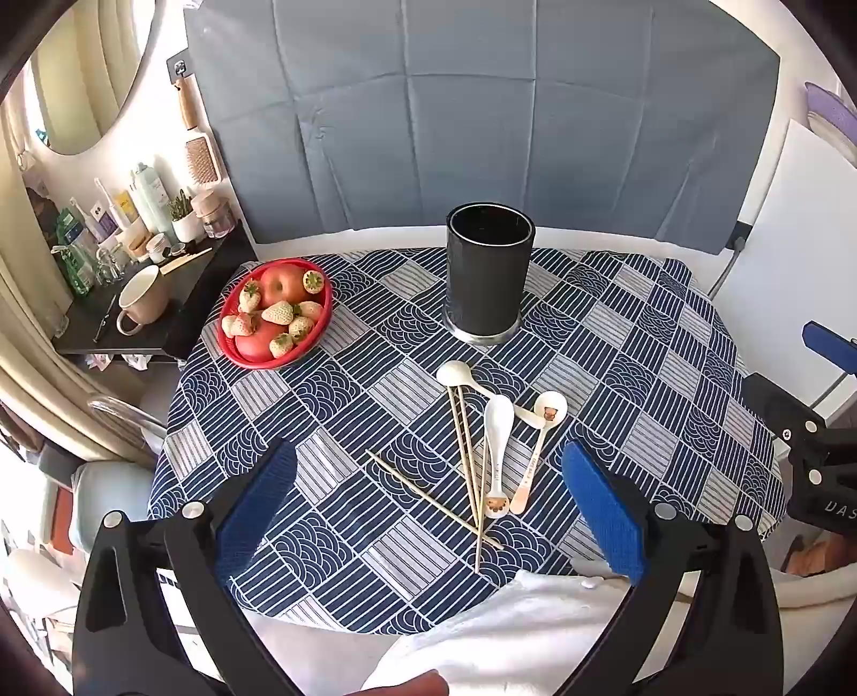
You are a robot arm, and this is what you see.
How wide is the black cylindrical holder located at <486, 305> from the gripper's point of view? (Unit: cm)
roughly 9.6 centimetres
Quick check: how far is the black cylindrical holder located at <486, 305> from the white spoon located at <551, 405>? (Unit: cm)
roughly 14.9 centimetres
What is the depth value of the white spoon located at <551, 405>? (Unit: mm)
roughly 385 millimetres
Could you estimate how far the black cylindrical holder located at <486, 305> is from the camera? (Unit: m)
roughly 0.407 metres
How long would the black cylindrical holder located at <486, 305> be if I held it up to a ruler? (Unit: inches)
roughly 7.6 inches
